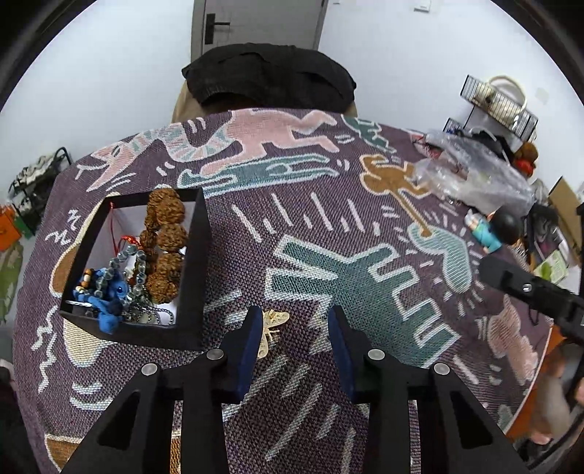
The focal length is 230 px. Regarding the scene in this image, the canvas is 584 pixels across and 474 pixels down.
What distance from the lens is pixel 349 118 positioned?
1.326 feet

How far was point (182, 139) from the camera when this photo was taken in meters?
0.305

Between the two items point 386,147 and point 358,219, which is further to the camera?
point 386,147

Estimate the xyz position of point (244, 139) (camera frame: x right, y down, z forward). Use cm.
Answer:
(-8.1, -18.8, 33.1)

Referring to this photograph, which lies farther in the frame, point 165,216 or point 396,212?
point 396,212

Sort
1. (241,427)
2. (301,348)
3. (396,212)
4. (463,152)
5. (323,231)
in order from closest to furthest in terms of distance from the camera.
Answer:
(241,427) → (301,348) → (323,231) → (396,212) → (463,152)

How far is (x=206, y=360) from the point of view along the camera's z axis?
7.4 centimetres

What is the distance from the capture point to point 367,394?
0.205 ft

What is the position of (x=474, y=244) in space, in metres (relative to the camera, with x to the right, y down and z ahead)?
(0.289, -0.014, 0.274)

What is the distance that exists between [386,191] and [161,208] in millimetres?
290

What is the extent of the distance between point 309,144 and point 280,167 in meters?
0.102

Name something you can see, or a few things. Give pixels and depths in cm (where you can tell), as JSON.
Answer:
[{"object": "blue charm", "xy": [109, 306], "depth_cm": 9.8}, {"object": "gold insect-shaped brooch", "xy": [280, 318], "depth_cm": 17.5}, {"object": "black open box", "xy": [190, 263], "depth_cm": 13.5}, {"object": "black cushion", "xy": [270, 76], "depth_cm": 45.3}, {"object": "brown bead bracelet", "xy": [164, 240]}, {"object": "crumpled clear plastic bag", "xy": [471, 168]}]

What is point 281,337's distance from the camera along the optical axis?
0.166m

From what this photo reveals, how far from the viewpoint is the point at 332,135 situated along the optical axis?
0.383 m

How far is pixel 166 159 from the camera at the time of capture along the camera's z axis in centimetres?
28.5

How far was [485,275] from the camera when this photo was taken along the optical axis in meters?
0.236

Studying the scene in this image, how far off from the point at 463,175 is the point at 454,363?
1.069 feet
